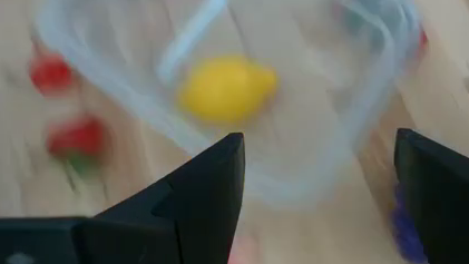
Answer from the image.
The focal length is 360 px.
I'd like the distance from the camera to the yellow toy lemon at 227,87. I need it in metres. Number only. 0.215
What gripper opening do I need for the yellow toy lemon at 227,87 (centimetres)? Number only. 5.0
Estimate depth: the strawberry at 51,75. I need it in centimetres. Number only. 24.7
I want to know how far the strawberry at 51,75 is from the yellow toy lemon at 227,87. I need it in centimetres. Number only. 13.0
